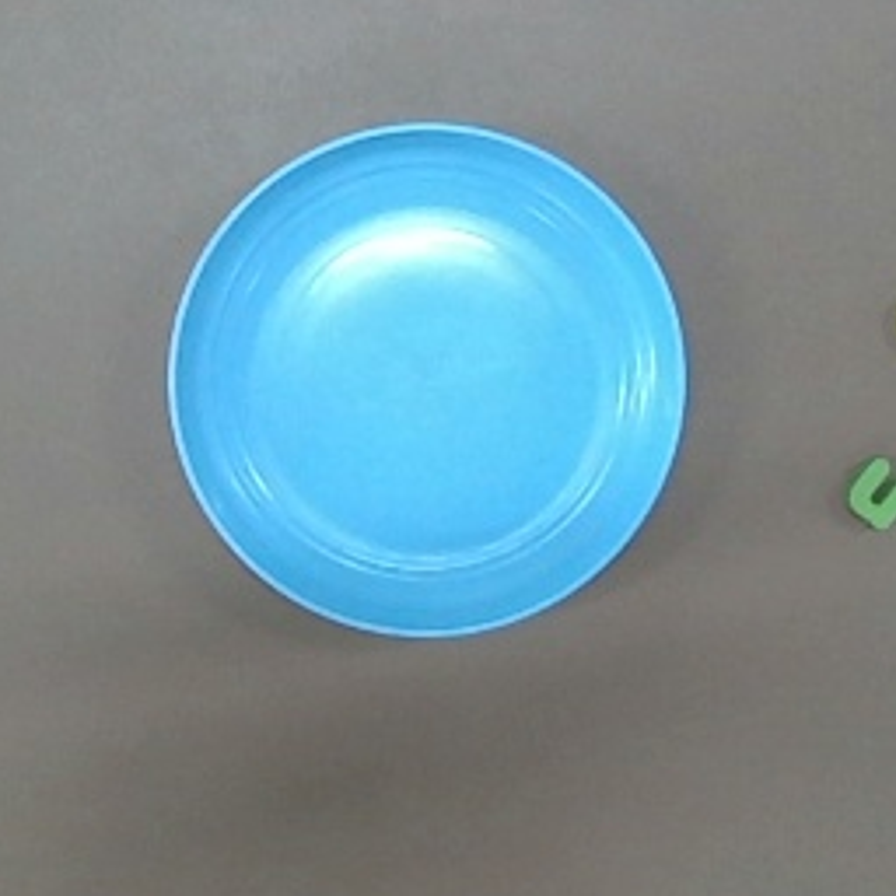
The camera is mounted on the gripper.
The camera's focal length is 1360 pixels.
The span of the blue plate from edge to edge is 0.196 metres.
